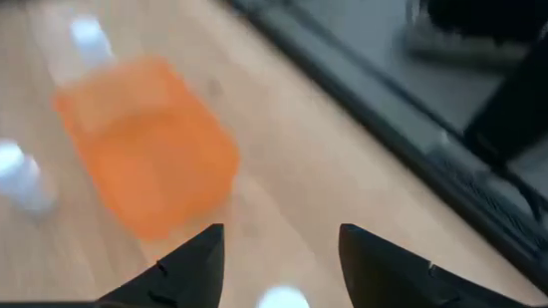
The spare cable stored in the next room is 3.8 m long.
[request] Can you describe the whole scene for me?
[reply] A light wooden surface fills much of the view, with an orange container and some small pale objects resting on it. A dark edge runs diagonally along the right side, with a grey area and some dark shapes beyond it. Everything past the black gripper fingers is quite blurry.
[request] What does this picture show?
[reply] It's a blurry view past two dark gripper fingers of a wooden surface with an orange container and a few small whitish objects on it.
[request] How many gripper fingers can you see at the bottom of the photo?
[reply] There are two gripper fingers.
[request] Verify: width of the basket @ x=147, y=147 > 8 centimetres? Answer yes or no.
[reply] yes
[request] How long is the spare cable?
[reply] The spare cable is 3.8 m long.
